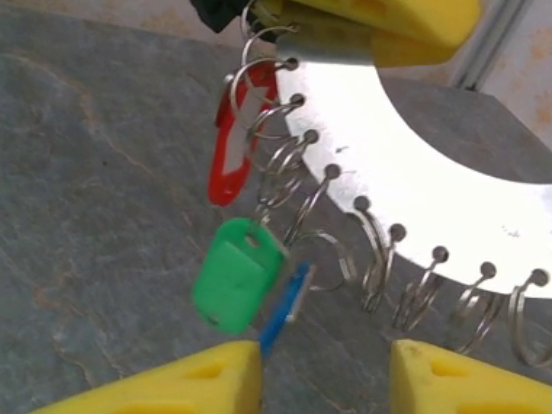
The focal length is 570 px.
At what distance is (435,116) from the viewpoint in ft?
2.233

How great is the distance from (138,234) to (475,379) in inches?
12.53

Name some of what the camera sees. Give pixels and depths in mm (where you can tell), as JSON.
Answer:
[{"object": "red tag", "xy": [231, 144]}, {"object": "green tag", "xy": [237, 275], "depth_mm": 156}, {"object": "blue tag", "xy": [285, 311]}]

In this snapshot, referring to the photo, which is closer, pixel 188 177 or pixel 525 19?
pixel 188 177

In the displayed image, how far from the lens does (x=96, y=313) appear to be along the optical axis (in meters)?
0.319

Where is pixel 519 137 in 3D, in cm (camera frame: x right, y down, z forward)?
(32.3, -9.2, 72.4)

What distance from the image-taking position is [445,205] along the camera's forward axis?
135 mm

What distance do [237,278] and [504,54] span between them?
0.798 meters

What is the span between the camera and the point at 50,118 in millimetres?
433

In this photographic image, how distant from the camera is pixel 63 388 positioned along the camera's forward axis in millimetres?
283

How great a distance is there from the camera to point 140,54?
1.819 feet

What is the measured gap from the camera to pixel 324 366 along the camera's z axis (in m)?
0.340

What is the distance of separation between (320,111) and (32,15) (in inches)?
19.33

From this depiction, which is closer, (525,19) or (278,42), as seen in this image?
(278,42)

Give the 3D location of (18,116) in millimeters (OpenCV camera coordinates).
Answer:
(-186, -66, 422)

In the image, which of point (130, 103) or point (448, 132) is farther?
point (448, 132)

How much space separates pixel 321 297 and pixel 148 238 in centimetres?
11.8

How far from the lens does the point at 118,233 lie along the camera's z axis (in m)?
0.367
